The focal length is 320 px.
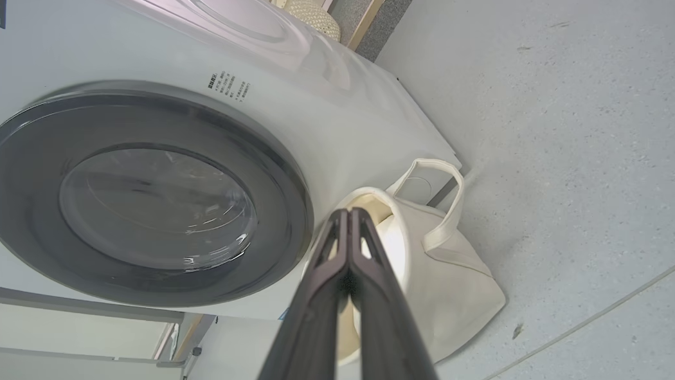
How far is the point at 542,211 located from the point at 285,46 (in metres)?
0.491

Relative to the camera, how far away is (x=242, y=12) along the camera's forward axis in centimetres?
54.8

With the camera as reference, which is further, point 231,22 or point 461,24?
point 461,24

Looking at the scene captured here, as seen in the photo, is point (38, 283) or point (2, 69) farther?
point (38, 283)

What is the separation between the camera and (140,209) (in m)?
0.544

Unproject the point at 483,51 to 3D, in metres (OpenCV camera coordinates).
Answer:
(0.317, -0.303, 0.664)

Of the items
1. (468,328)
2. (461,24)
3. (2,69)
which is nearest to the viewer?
(2,69)

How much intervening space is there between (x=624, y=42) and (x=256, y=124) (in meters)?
0.545

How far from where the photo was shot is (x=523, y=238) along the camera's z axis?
0.485 meters

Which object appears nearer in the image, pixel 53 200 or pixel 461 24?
pixel 53 200

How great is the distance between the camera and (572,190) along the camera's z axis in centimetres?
43.9

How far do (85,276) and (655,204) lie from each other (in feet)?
2.807

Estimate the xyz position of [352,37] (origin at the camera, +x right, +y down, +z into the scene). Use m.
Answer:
(0.048, -0.502, 1.018)

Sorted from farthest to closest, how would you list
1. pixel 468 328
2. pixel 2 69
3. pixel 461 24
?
pixel 461 24, pixel 468 328, pixel 2 69

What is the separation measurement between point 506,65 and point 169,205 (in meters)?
0.678

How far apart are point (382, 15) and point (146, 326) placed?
2.455 m

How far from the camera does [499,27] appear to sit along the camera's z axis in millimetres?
638

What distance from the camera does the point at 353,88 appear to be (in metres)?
0.572

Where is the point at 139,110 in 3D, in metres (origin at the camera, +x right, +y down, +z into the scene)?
(-0.237, -0.094, 0.379)

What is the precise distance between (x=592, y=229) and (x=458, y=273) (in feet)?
0.608

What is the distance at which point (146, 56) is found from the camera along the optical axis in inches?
14.50

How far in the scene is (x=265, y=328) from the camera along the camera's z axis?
4.411 feet

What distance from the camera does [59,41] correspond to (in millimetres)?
335
